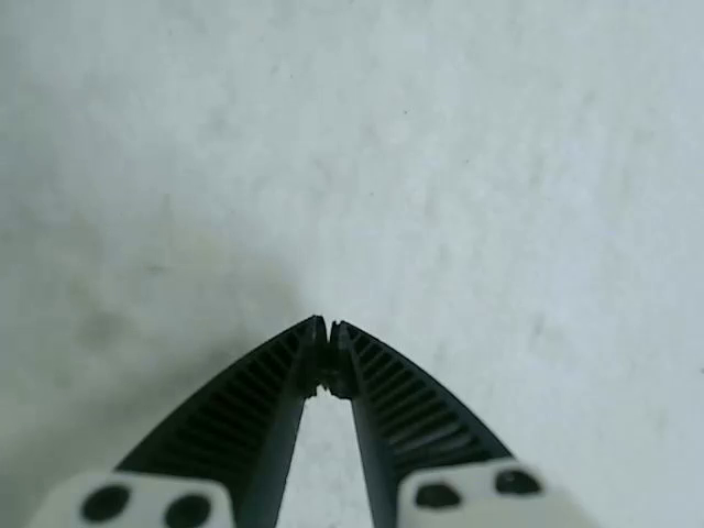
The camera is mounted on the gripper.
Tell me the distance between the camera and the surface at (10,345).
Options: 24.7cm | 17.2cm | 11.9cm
11.9cm
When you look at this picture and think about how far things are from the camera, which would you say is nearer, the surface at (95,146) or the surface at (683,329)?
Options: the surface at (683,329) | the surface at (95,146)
the surface at (95,146)
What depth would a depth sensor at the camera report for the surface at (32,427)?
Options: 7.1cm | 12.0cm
12.0cm
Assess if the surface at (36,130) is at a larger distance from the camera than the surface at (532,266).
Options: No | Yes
No
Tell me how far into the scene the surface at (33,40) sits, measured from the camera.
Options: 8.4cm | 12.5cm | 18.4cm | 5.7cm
12.5cm
